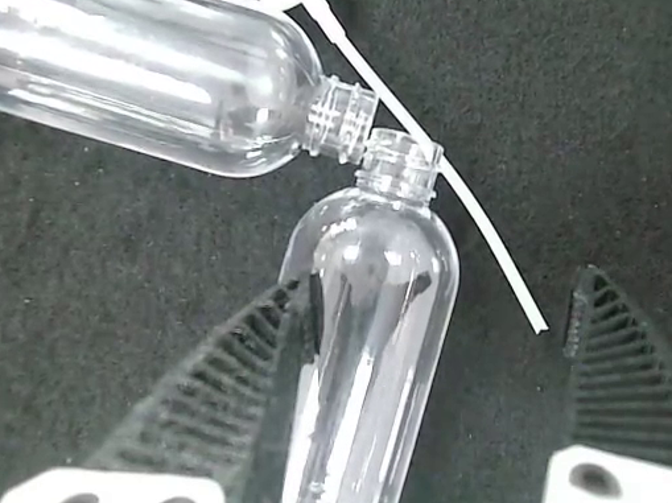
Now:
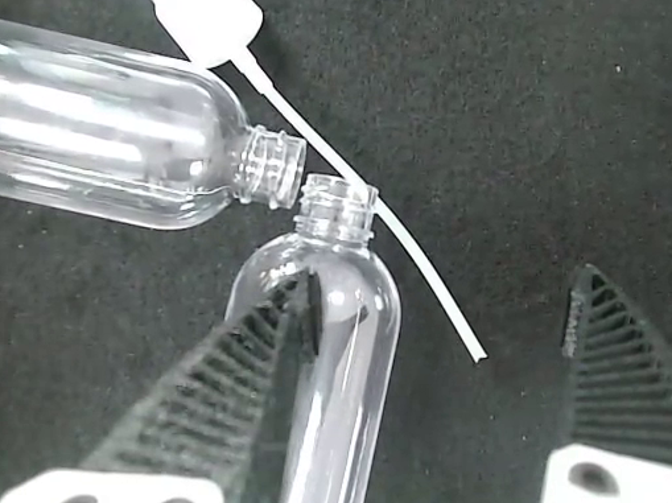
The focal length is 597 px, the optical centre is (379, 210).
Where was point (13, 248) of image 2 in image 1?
[69, 184]
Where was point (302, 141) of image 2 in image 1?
[376, 96]
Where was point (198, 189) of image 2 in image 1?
[265, 137]
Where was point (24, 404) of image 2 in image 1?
[75, 341]
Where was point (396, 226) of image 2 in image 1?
[460, 187]
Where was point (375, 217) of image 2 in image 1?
[439, 176]
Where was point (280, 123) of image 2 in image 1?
[349, 74]
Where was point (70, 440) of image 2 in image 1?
[120, 379]
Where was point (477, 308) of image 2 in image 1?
[534, 279]
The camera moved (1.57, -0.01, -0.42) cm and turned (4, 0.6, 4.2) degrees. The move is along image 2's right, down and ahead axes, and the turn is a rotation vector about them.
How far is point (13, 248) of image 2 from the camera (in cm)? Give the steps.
Match in image 1: (69, 184)
Lens distortion: small
Corrected for the turn = (69, 184) rotated by (-4, -0.6, -4.2) degrees = (61, 249)
Disparity in x = 61 - 13 = 48 px
Pixels from centre = 61 - 379 = -318 px
Depth = (focal length * move right - pixels from centre * move ahead) / disparity = (597 * 1.57 - (-318) * (-0.42)) / 48 = (937.29 - 133.56) / 48 = 803.73 / 48 = 16.7 cm
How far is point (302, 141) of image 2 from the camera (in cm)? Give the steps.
Match in image 1: (376, 96)
Lens distortion: small
Corrected for the turn = (376, 96) rotated by (-4, -0.6, -4.2) degrees = (363, 139)
Disparity in x = 363 - 302 = 61 px
Pixels from centre = 363 - 379 = -16 px
Depth = (focal length * move right - pixels from centre * move ahead) / disparity = (597 * 1.57 - (-16) * (-0.42)) / 61 = (937.29 - 6.72) / 61 = 930.57 / 61 = 15.3 cm
